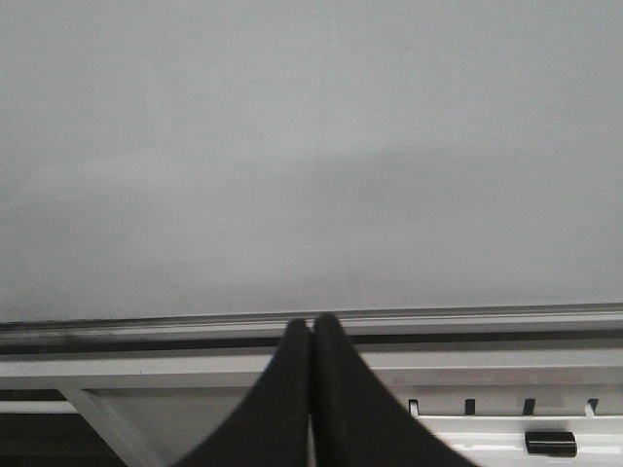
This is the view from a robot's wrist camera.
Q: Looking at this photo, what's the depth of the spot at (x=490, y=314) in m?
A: 0.273 metres
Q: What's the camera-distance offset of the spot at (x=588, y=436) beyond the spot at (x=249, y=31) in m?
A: 0.155 metres
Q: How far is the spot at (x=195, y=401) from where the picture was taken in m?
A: 0.381 metres
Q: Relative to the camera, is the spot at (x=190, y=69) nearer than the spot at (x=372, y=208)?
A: Yes
